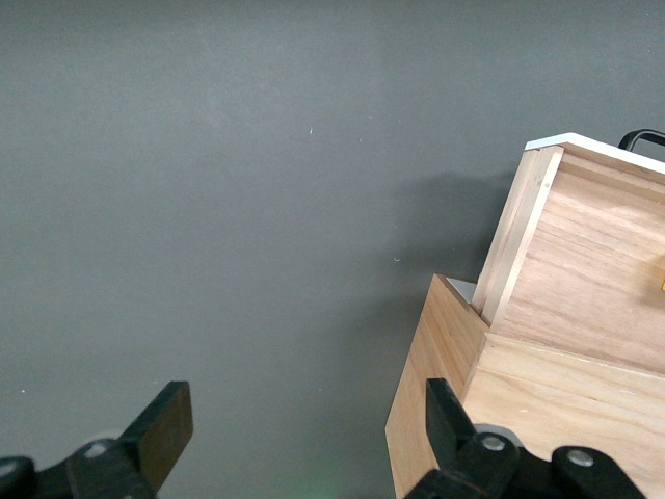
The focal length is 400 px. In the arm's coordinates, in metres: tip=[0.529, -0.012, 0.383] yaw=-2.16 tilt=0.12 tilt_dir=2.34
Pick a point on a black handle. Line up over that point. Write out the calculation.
Black handle: at (645, 134)
Where the gripper would land: (335, 241)
Gap right in the picture ~ 0.299 m
Gap up in the picture ~ 0.122 m
Picture right, in the arm's axes = (cos(yaw), sin(yaw)) = (cos(-2.16), sin(-2.16)) = (-0.556, -0.831)
Picture up, in the arm's axes = (-sin(yaw), cos(yaw)) = (0.831, -0.556)
Move = gap right * picture right + gap up * picture up = 0.299 * (-0.556, -0.831) + 0.122 * (0.831, -0.556) = (-0.065, -0.316) m
New position = tip + move = (0.529, -0.012) + (-0.065, -0.316) = (0.464, -0.328) m
Distance to move = sqrt((-0.065)**2 + (-0.316)**2) = 0.323 m
Lined up before the move (within 0.02 m)? 0.323 >= 0.02, so no
